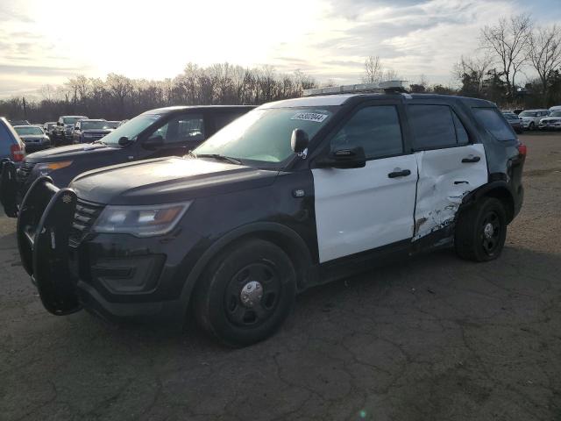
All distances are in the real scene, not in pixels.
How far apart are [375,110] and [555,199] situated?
6516mm

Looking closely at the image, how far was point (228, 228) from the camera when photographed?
3.05 m

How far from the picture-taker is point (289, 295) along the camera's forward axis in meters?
3.45

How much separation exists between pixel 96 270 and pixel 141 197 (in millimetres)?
540

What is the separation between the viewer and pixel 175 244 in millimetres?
2898

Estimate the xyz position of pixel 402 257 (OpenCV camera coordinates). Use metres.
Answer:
(1.14, 0.44, 4.26)

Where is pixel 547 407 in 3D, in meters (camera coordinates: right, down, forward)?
(1.54, 1.13, 2.63)

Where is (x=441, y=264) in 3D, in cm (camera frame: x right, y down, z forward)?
(180, 60, 512)

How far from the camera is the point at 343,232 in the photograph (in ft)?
12.2

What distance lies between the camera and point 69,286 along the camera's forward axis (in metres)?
3.04

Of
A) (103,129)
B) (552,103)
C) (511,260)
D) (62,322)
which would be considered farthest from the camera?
(552,103)

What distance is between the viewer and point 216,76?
2319 inches

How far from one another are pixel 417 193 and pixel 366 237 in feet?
2.50

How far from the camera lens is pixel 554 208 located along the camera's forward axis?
8.02 m

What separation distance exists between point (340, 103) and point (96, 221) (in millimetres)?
2188

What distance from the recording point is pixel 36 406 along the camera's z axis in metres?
2.71

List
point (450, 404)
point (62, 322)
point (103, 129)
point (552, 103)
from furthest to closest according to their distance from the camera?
1. point (552, 103)
2. point (103, 129)
3. point (62, 322)
4. point (450, 404)

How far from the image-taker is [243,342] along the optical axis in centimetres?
326

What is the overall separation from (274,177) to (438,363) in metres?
1.72

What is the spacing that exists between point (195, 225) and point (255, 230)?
44 cm

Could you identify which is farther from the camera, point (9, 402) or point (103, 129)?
point (103, 129)

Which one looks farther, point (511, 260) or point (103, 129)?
point (103, 129)

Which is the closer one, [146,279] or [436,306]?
[146,279]
